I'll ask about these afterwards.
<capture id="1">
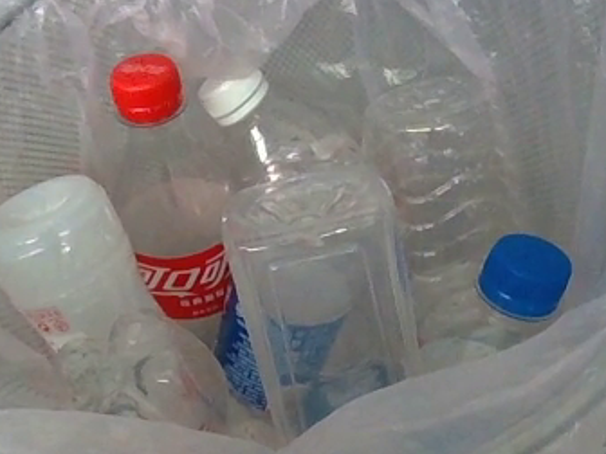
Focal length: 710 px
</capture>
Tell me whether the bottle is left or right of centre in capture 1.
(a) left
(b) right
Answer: a
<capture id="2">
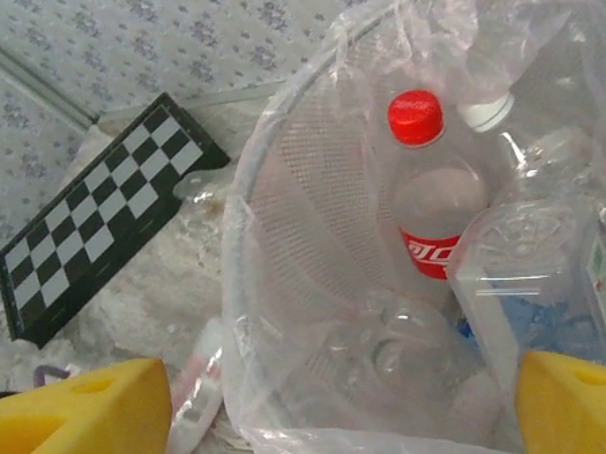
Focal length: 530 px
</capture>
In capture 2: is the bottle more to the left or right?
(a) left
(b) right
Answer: b
